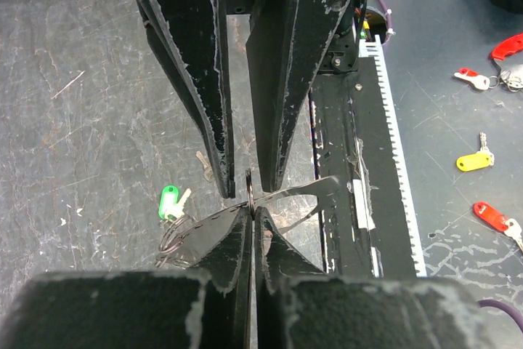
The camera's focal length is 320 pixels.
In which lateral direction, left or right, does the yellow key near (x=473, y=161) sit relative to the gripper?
Right
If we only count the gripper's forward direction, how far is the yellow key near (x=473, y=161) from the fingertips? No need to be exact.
About 22 centimetres
